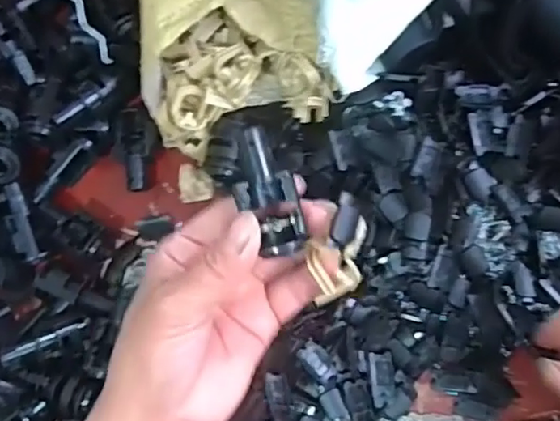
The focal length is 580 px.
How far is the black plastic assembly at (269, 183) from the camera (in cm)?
24.0
